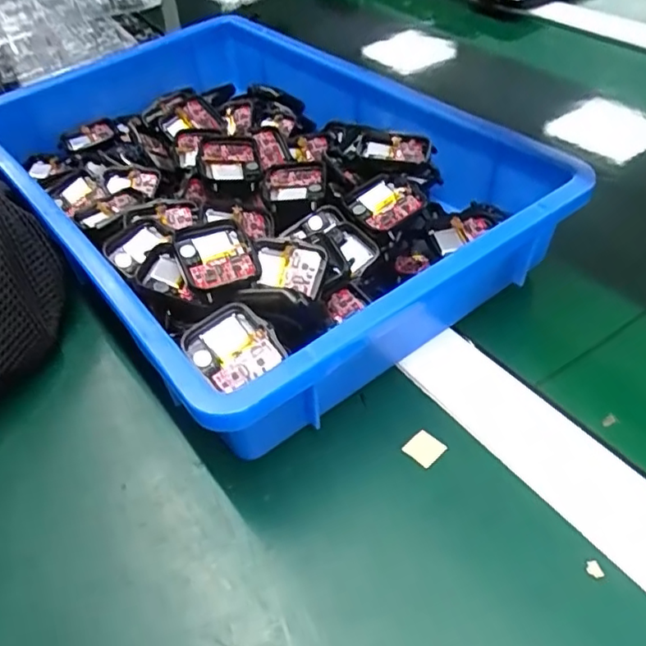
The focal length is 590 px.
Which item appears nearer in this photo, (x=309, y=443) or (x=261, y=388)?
(x=261, y=388)

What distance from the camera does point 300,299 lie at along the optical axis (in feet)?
0.876

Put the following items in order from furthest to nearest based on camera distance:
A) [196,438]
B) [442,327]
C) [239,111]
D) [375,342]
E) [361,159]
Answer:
[239,111], [361,159], [442,327], [196,438], [375,342]

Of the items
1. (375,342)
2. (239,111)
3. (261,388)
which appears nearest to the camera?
(261,388)

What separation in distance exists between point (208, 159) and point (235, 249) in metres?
0.096

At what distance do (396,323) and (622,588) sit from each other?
0.457 feet

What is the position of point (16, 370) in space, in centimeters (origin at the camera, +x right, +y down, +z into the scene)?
(-16.5, 2.6, 31.3)

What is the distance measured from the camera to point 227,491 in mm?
275

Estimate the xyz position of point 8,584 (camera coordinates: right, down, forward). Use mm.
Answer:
(-136, 113, 249)

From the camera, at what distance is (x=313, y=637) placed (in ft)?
0.750

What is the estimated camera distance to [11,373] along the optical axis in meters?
0.309

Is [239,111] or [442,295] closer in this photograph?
[442,295]

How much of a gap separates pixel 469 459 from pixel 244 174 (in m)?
0.209

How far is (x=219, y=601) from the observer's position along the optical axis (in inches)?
9.43

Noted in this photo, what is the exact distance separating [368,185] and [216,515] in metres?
0.202

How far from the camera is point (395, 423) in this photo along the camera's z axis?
0.963ft

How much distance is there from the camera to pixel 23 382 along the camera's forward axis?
313 millimetres

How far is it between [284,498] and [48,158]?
340 millimetres

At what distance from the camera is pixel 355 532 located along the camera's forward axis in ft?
0.845

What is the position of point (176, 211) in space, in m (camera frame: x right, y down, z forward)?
(-0.084, -0.064, 0.339)

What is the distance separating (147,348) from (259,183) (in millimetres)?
142

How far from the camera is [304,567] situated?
24.8 cm
